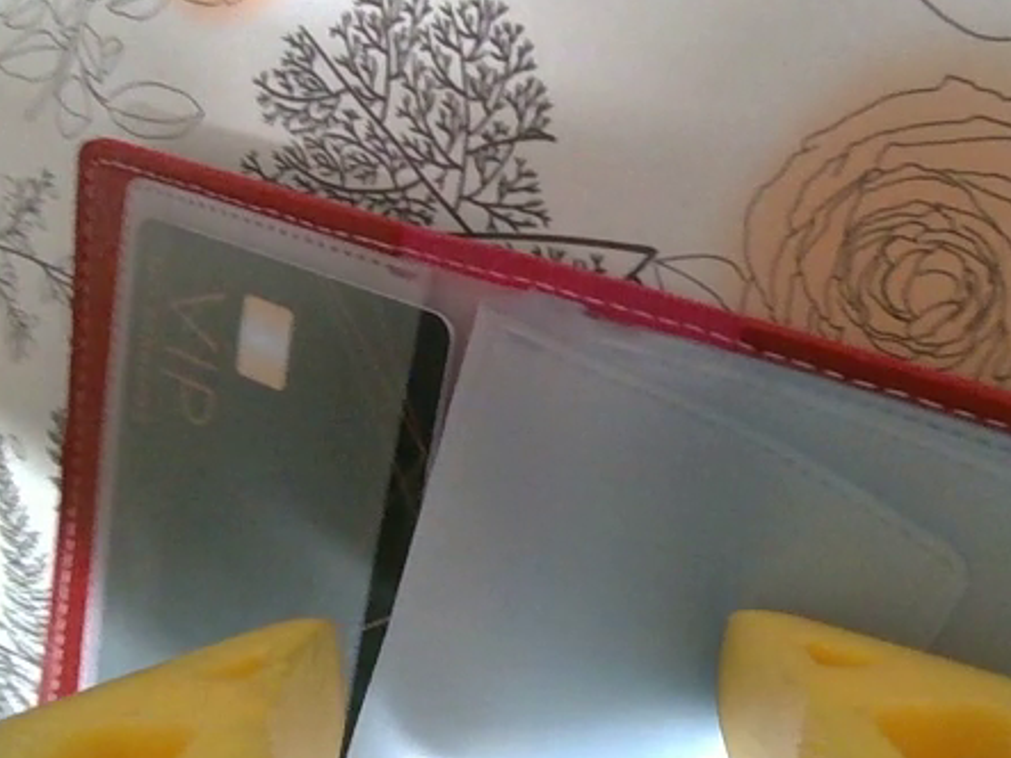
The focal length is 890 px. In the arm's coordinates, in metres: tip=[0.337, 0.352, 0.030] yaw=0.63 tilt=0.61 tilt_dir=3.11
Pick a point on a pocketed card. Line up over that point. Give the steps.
Pocketed card: pixel (272, 430)
Going straight down, the gripper lands at: (571, 626)
Error right in the image: about -0.040 m
Error up in the image: about 0.019 m
Image right, in the arm's axes = (cos(yaw), sin(yaw)) = (cos(0.63), sin(0.63)) = (0.808, 0.589)
Image up, in the arm's axes = (-sin(yaw), cos(yaw)) = (-0.589, 0.808)
Move = error right * image right + error up * image up = -0.040 * (0.808, 0.589) + 0.019 * (-0.589, 0.808) = (-0.044, -0.008) m
New position = tip + move = (0.337, 0.352) + (-0.044, -0.008) = (0.293, 0.344) m
Distance to move = sqrt((-0.044)^2 + (-0.008)^2) = 0.045 m
Lined up before the move (within 0.02 m)? 0.045 >= 0.02, so no
